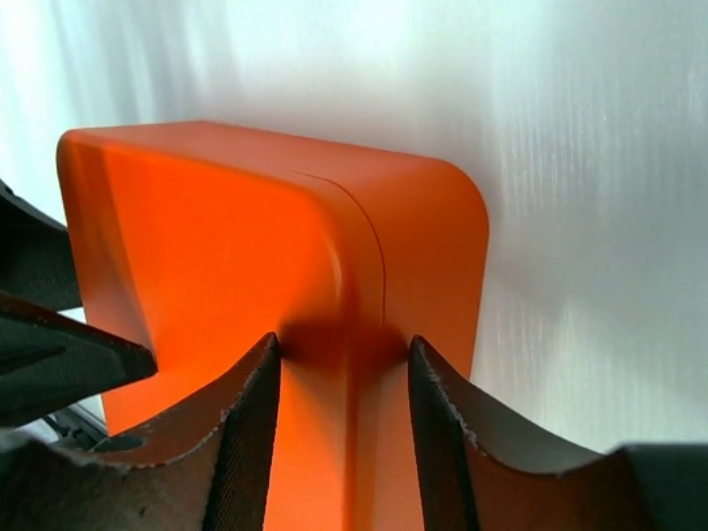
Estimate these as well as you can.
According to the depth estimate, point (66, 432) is 571 millimeters from the camera.
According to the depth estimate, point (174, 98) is 270 millimeters from the camera.
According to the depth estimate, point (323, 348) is 133 millimeters from the camera.
